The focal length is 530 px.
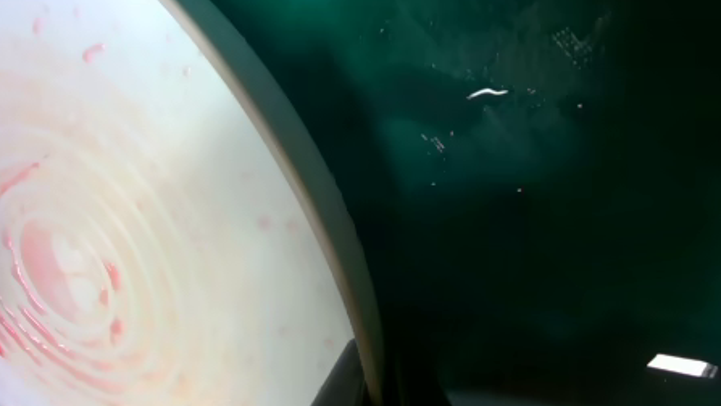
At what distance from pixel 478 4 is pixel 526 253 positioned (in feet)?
0.123

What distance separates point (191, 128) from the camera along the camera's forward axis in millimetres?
92

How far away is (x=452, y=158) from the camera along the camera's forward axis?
0.255ft

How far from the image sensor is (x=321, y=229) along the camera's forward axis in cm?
8.5

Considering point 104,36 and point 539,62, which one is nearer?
point 539,62

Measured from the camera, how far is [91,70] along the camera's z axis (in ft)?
0.319

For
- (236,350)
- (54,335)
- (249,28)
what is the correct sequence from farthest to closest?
(54,335), (236,350), (249,28)

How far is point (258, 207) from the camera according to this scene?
0.093m

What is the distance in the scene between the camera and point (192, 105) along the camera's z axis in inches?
3.55

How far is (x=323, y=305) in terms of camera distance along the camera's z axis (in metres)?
0.094

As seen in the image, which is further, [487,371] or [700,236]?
[487,371]

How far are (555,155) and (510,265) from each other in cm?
1.9

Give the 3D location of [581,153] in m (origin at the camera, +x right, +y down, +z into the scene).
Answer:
(0.031, -0.007, 0.071)

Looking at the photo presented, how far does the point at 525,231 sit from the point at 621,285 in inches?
0.63

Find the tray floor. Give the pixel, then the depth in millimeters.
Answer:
[563,179], 73 millimeters

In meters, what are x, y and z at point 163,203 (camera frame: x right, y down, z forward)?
(-0.038, 0.000, 0.102)

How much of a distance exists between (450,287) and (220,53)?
0.053 metres

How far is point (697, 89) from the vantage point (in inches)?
2.47
